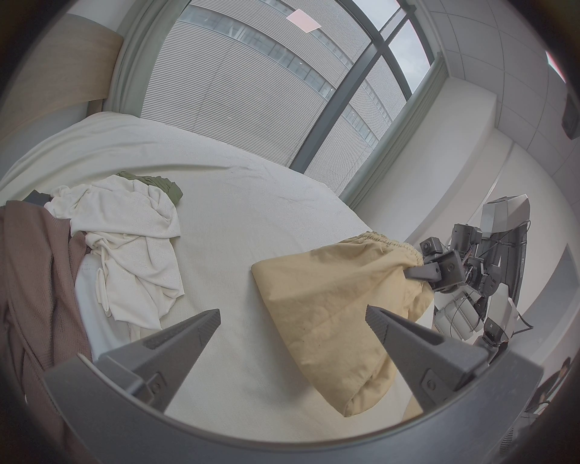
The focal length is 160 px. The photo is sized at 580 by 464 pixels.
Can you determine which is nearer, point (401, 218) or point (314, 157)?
point (314, 157)

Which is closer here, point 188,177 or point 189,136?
point 188,177

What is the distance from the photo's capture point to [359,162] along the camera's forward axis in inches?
63.74

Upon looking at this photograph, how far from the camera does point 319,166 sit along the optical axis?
1481mm

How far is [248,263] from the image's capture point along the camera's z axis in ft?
0.96

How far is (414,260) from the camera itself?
0.18 metres

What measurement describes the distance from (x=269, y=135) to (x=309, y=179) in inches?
20.04

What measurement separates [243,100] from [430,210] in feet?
7.09

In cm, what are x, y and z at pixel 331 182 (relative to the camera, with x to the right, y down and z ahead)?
(47.7, -56.1, 167.4)

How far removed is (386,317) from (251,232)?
0.33m

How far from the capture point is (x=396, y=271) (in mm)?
175

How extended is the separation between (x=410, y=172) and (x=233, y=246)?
7.160 ft

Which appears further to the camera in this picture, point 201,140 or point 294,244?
point 201,140

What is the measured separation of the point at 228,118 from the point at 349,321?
1306 mm

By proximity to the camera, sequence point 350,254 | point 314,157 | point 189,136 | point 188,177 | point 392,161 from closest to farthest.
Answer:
point 350,254, point 188,177, point 189,136, point 314,157, point 392,161

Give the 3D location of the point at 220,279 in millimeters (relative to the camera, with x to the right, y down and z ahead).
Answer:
(-111, 77, 237)

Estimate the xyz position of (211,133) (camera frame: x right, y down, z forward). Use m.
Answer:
(-0.563, -0.713, 0.940)

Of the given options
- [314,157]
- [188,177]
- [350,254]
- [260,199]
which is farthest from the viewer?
[314,157]

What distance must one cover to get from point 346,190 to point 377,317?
6.126 feet

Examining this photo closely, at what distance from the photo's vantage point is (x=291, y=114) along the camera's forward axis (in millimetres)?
1117

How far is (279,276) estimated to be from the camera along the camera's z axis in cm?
24.8

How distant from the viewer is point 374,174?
1680 millimetres

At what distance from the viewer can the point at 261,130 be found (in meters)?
1.11
